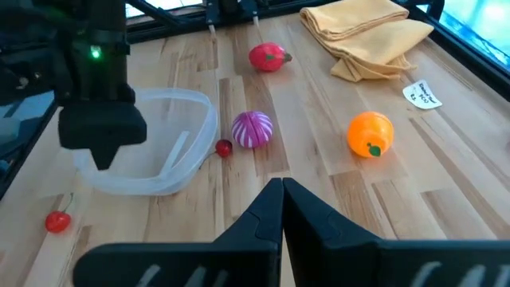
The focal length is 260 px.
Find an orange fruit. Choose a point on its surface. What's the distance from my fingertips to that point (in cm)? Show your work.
Where the fingertips would meet: at (284, 188), depth ≈ 10.9 cm
Orange fruit: at (370, 131), depth ≈ 30.5 cm
Ahead = object depth − fingertip depth = 30.5 − 10.9 = 19.6 cm
Right of the fingertips ≈ 12.1 cm
Down from the fingertips ≈ -3.4 cm
Total distance = √(ahead² + right² + down²) = √(19.6² + 12.1² + (-3.4)²) = 23.3 cm
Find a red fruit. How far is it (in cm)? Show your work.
Location: (268, 56)
Edges: (255, 66), (281, 47)
Size in the image = √((281 − 255)² + (66 − 47)²) = 32 px
Actual size ≈ 5.8 cm
Depth = focal length × actual size / size in the image = 260 × 5.8 / 32 = 47.1 cm
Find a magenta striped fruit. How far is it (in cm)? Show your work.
Location: (252, 126)
Edges: (232, 129), (272, 129)
Size in the image = 272 − 232 = 40 px
Actual size ≈ 5.4 cm
Depth = focal length × actual size / size in the image = 260 × 5.4 / 40 = 35.1 cm
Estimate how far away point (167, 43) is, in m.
0.611
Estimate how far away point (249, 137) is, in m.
0.348
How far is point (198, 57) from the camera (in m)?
0.550
